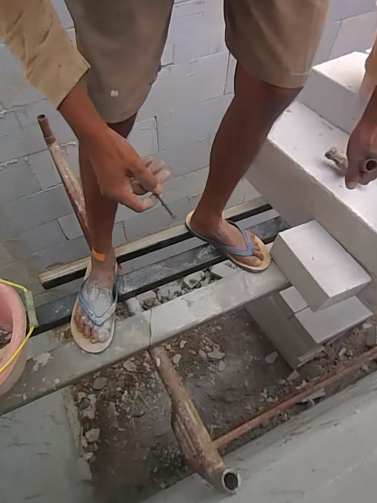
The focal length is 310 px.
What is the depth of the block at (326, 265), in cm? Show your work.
Endpoints: (290, 228), (345, 299)
Real span ≈ 23.2 cm
Apparent span = √((345 - 290)² + (299 - 228)²) = 90 px
Depth = focal length · real span / apparent span = 310 · 23.2 / 90 = 79.9 cm
